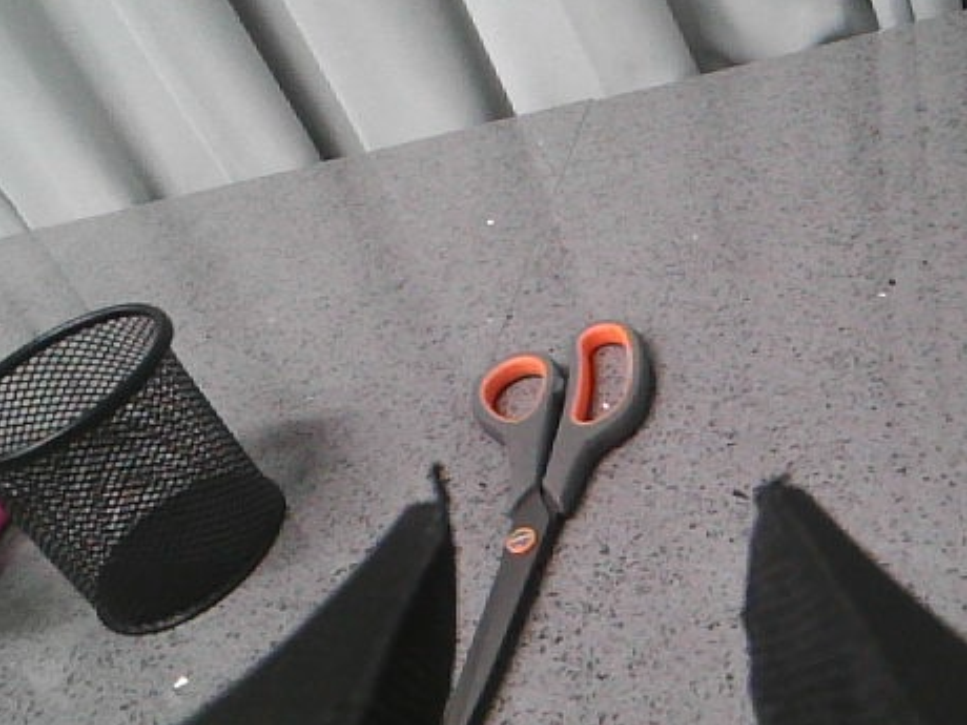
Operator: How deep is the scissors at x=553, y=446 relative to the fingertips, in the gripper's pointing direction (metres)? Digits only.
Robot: 0.256
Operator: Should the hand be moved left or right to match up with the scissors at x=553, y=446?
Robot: left
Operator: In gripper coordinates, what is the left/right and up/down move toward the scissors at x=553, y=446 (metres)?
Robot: 0.018 left, 0.128 down
